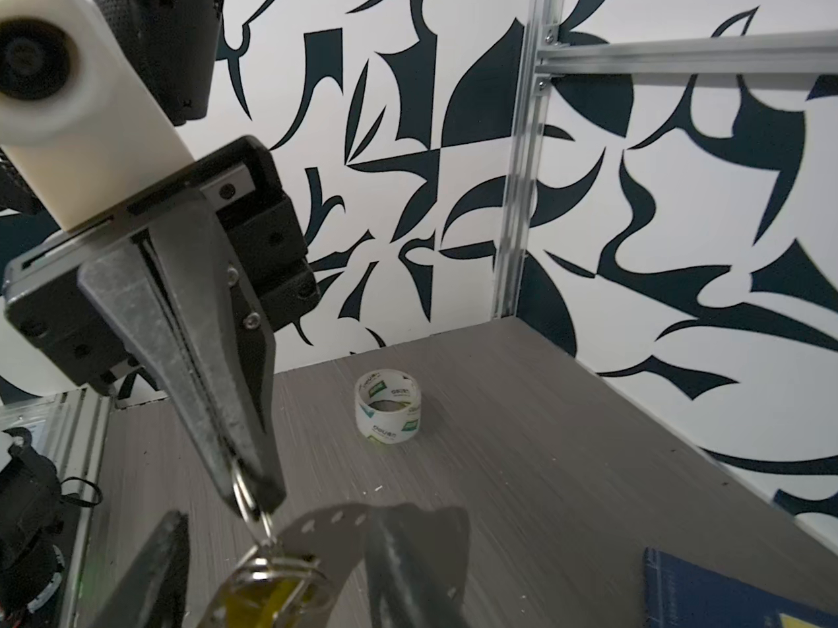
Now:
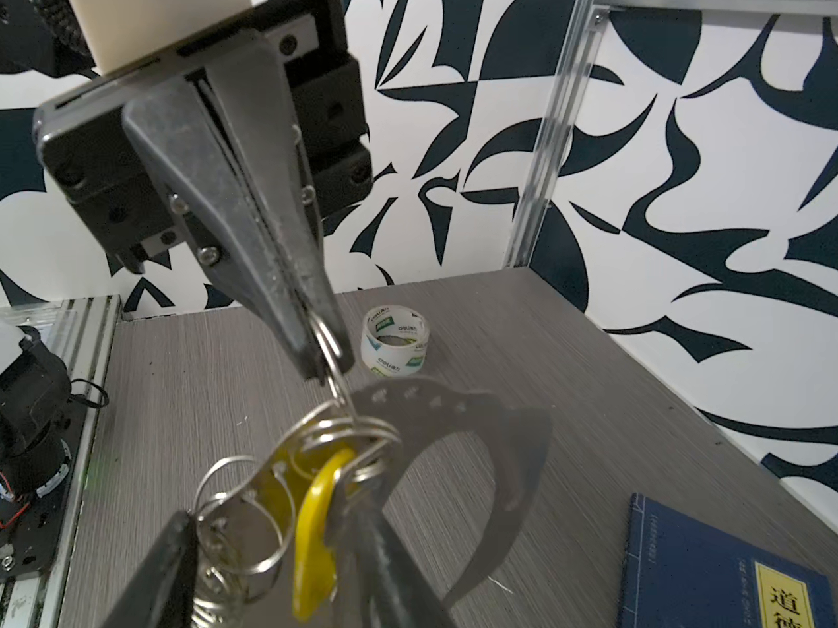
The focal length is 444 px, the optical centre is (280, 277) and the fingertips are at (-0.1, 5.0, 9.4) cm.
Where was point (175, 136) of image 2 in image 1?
[120, 296]
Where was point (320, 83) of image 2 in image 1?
[258, 219]
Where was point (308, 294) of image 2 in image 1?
[235, 440]
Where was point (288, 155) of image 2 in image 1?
[220, 304]
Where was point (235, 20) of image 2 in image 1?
[179, 174]
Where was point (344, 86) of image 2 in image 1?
[281, 218]
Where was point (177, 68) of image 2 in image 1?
[125, 229]
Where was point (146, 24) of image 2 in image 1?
[101, 187]
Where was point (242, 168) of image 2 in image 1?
[178, 322]
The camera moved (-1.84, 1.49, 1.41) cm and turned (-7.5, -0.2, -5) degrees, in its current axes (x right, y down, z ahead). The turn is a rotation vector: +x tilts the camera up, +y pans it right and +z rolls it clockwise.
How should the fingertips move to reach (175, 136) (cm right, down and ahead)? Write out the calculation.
Match in image 1: (120, 296)
Lens distortion: small, but non-square pixels can throw off triangulation
Depth by eye ≈ 11.0 cm
Right of the camera ≈ -2.6 cm
Down from the camera ≈ -3.3 cm
From the fingertips = (right, down, depth) - fingertips = (-2.6, -3.3, 11.0) - (-0.1, 5.0, 9.4) = (-2.5, -8.3, 1.6) cm
Would closing now pinch that exact spot? no
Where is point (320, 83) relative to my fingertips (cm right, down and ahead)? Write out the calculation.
Match in image 1: (258, 219)
Lens distortion: small, but non-square pixels can throw off triangulation
Depth by eye ≈ 14.4 cm
Right of the camera ≈ 1.3 cm
Down from the camera ≈ -5.9 cm
From the fingertips = (right, down, depth) - fingertips = (1.3, -5.9, 14.4) - (-0.1, 5.0, 9.4) = (1.4, -10.9, 5.0) cm
Would closing now pinch that exact spot? no
